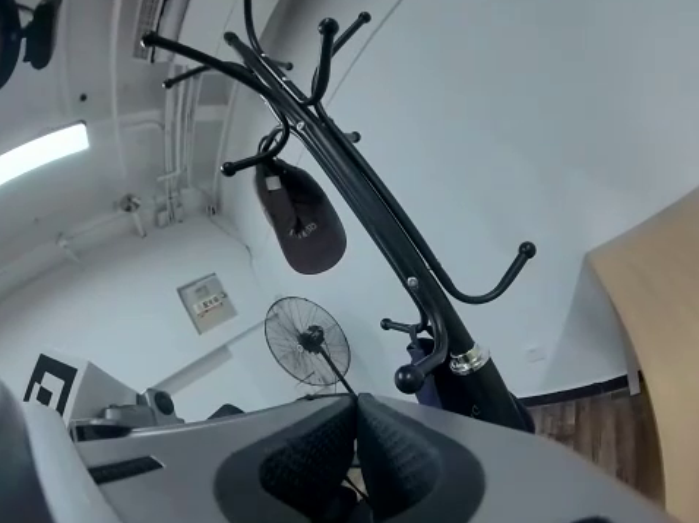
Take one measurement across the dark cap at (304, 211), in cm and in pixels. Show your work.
True size ≈ 13.4 cm
Edge pixels: (272, 227), (328, 201)
Size in pixels = √((328 - 272)² + (227 - 201)²) = 62 px
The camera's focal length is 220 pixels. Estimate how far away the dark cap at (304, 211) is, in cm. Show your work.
Depth = focal length × true size / size in pixels = 220 × 13.4 / 62 = 47.5 cm
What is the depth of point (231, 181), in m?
2.214
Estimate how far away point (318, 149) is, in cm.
26.7
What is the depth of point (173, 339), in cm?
178.8
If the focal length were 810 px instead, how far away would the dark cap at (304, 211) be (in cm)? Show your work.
Depth = focal length × true size / size in pixels = 810 × 13.4 / 62 = 175.1 cm
